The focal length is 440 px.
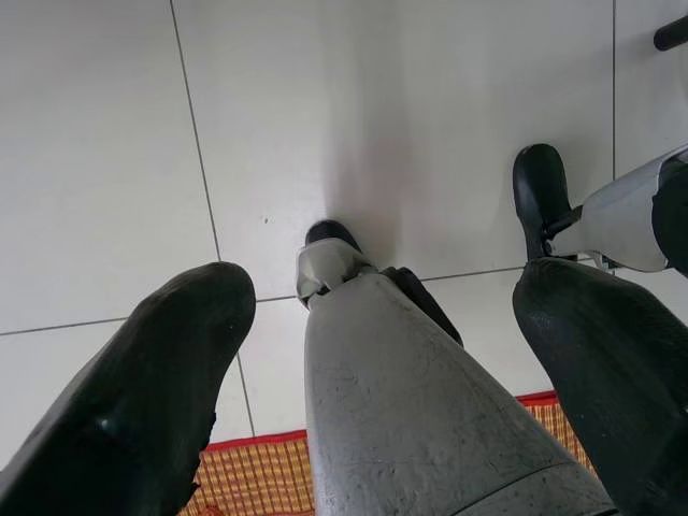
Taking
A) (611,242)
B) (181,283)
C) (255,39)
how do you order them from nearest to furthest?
(181,283) < (611,242) < (255,39)

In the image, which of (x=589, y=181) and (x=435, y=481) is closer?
(x=435, y=481)

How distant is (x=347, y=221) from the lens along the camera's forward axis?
60.9cm

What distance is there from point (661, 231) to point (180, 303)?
0.350 m

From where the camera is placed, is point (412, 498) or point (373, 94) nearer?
point (412, 498)

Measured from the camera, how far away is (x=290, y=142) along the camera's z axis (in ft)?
1.910

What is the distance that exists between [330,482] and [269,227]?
0.509 metres

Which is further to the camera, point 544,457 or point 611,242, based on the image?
point 611,242

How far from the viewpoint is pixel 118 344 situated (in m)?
0.066

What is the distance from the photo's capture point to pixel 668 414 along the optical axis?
0.198 ft

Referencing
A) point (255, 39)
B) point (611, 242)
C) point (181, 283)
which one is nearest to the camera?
point (181, 283)

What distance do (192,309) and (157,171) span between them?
22.38 inches

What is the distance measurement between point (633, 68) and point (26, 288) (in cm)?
89.0

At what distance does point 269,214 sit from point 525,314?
1.729 ft

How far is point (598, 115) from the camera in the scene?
0.588 metres

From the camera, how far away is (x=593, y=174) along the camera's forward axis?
1.974 feet

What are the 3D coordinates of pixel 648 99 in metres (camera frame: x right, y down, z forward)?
(0.401, -0.213, 0.587)

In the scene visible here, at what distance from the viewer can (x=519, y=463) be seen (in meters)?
0.101

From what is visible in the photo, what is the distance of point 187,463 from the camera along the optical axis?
0.072 metres

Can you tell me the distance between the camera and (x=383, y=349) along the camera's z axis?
15.7 centimetres

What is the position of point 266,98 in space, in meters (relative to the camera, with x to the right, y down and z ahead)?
(-0.113, -0.209, 0.570)

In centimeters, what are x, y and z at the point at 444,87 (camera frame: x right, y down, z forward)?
(12.3, -22.5, 57.6)

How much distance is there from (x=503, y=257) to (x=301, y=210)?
292 millimetres
